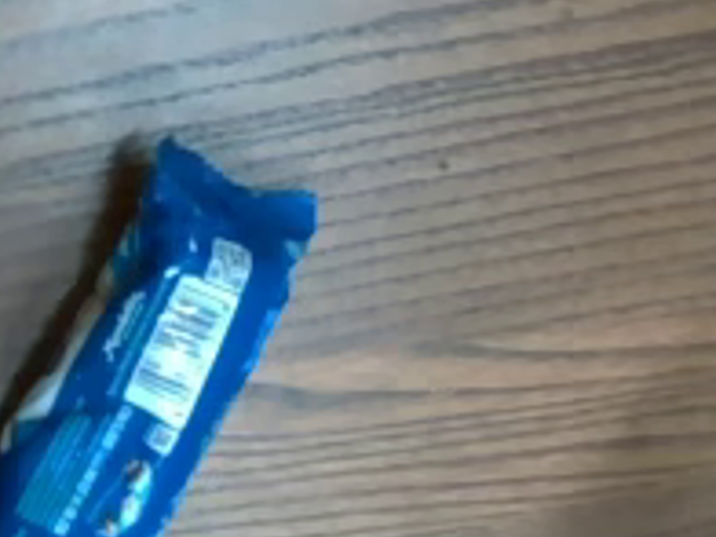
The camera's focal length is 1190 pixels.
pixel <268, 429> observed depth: 35.6 cm
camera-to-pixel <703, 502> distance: 40.9 cm
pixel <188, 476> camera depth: 31.9 cm
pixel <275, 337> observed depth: 35.2 cm
